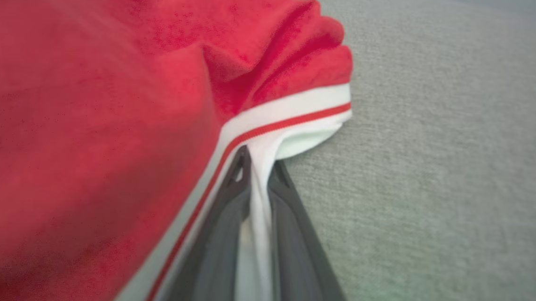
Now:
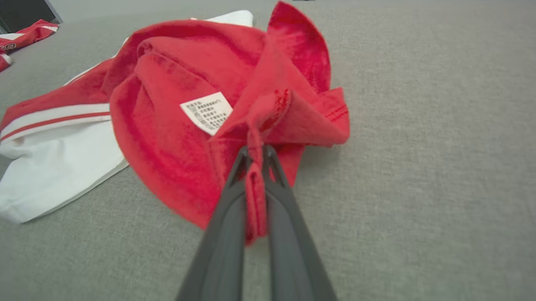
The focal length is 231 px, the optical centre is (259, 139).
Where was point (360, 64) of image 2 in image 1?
[464, 232]
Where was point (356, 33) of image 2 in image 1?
[431, 99]
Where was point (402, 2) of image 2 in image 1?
[485, 19]
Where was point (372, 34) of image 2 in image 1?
[465, 109]
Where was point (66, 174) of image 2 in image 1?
out of view
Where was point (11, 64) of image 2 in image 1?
out of view
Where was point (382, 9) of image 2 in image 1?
[460, 32]
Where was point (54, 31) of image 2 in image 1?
out of view
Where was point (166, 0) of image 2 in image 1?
out of view
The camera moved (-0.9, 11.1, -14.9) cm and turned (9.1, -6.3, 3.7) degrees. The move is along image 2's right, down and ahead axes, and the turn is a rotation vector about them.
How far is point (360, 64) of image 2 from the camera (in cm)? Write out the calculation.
Same point in image 1: (464, 232)
Lens distortion: too large to triangulate
Depth by eye ≈ 21.6 cm
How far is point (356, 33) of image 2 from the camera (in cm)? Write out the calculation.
Same point in image 1: (431, 99)
Lens distortion: small
Corrected for the turn = (431, 99) rotated by (-9.1, 6.3, -3.7) degrees = (468, 121)
Shift in x = 468 − 356 = 112 px
Pixels from centre = 468 − 259 = 209 px
Depth = (focal length × move right − pixels from centre × move ahead) / shift = (231 × (-0.9) − 209 × (-14.9)) / 112 = (-207.9 − (-3114.1)) / 112 = 2906.2 / 112 = 25.9 cm
